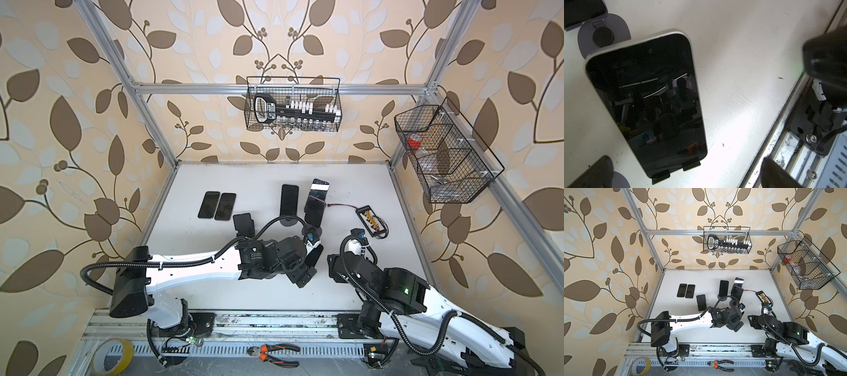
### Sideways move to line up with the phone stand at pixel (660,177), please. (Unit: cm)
left 2.9 cm

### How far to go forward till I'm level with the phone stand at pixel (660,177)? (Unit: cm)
4.6 cm

